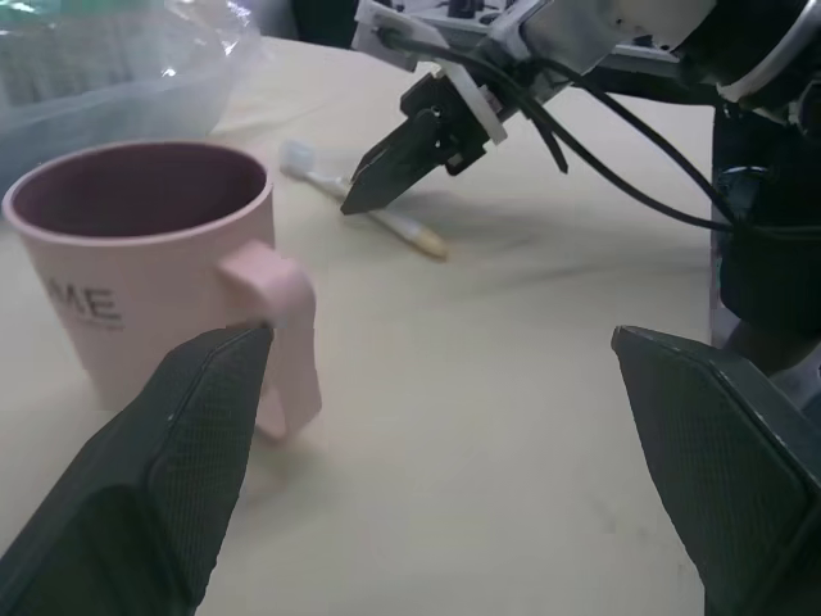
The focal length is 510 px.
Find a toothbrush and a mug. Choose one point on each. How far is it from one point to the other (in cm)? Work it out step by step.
Toothbrush: pixel (298, 161), depth ≈ 39.9 cm
Mug: pixel (135, 285), depth ≈ 14.5 cm
Offset in the image plane ≈ 11.1 cm
Depth offset = 39.9 − 14.5 = 25.4 cm
Distance = √(offset in the image plane² + depth offset²) = √(11.1² + 25.4²) = 27.7 cm
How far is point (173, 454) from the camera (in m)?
0.061
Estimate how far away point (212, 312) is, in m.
0.159
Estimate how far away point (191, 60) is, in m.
0.372
